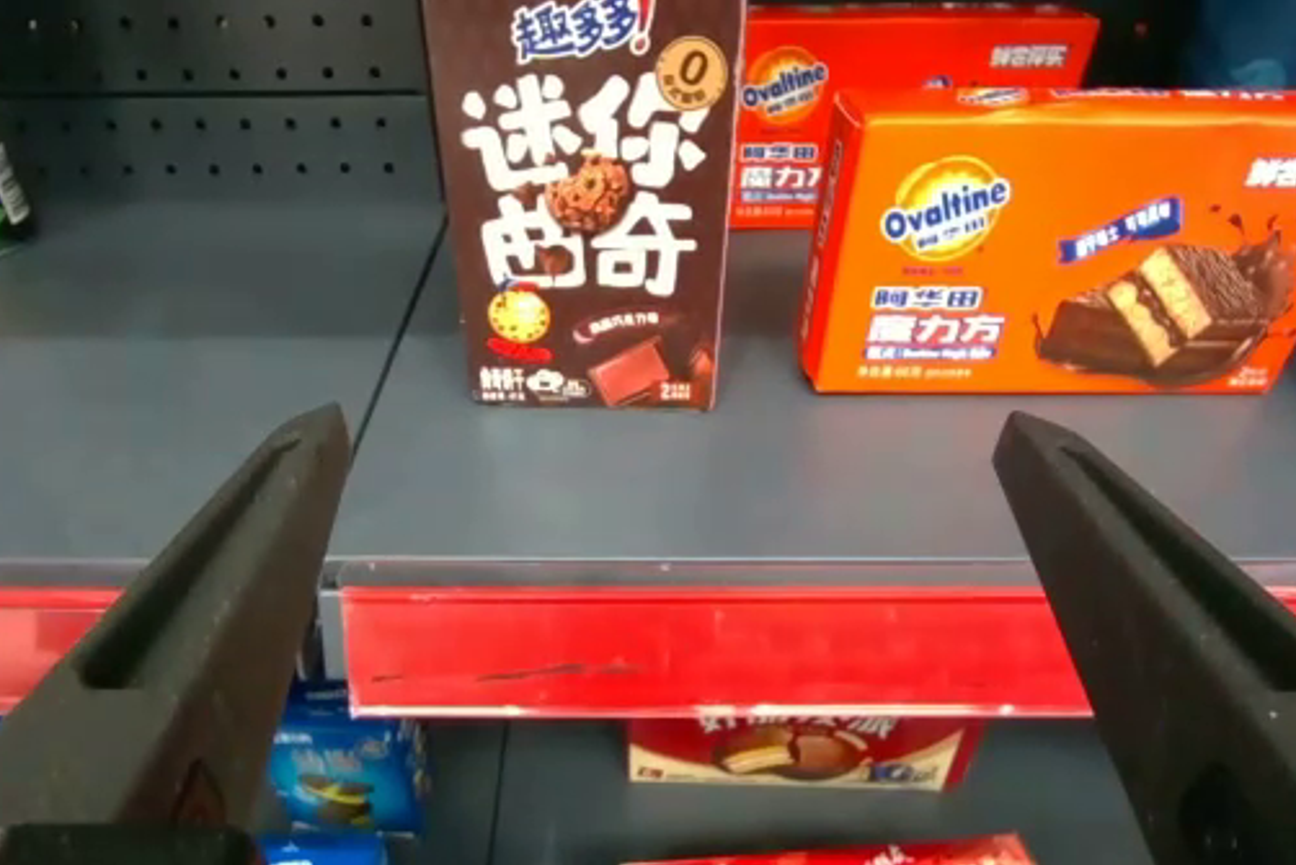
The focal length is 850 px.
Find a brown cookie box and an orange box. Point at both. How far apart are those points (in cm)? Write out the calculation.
Brown cookie box: at (584, 215), depth ~ 26.3 cm
Orange box: at (1101, 244), depth ~ 28.1 cm
Gap across the image ~ 17.2 cm
Depth gap = 28.1 - 26.3 = 1.8 cm
Distance = sqrt(gap across the image**2 + depth gap**2) = sqrt(17.2**2 + 1.8**2) = 17.3 cm
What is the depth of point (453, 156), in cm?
25.4
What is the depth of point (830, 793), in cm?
62.9
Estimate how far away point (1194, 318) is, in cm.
29.7
